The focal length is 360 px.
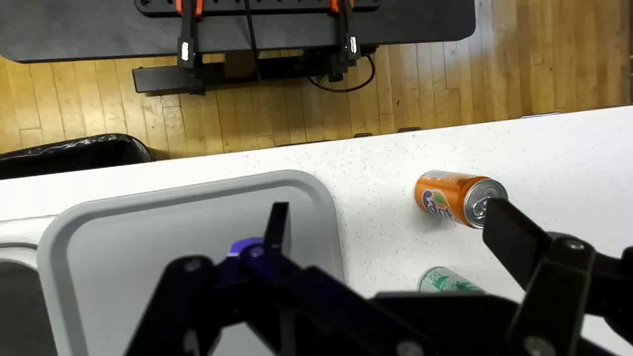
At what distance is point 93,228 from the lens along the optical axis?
376 mm

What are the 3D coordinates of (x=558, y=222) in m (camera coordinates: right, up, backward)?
(0.350, -0.071, -0.531)

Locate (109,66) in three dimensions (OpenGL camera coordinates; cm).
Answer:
(-66.4, 33.7, -113.7)

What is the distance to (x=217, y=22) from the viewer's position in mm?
428

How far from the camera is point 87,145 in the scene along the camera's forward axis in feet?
2.38

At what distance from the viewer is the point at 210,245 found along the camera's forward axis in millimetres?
407

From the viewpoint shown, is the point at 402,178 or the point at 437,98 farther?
the point at 437,98

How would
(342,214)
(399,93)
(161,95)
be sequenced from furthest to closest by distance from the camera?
(399,93), (161,95), (342,214)

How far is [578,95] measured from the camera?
62.20 inches

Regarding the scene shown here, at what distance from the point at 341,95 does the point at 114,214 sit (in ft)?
3.45

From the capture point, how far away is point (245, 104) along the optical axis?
49.29 inches

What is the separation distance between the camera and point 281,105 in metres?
1.28

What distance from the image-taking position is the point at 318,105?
1315mm

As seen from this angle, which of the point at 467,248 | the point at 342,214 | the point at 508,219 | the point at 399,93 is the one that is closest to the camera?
the point at 508,219

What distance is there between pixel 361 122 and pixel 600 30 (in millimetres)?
1168

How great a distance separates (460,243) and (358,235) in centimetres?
14.9

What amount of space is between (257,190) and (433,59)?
1205 mm

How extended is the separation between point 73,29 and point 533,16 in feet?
5.45

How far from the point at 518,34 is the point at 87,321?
169.1cm

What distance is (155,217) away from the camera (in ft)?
1.28

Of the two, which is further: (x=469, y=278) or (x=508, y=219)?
(x=469, y=278)

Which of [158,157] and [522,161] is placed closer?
[522,161]

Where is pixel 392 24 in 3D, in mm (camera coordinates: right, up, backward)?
(98, 200, -485)
